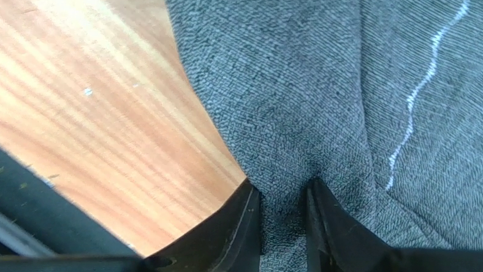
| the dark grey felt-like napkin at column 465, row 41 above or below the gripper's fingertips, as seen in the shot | above |
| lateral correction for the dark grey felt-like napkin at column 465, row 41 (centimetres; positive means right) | +7 |
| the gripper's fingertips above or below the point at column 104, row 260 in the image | above |
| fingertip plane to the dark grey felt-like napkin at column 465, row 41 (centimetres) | 4 |
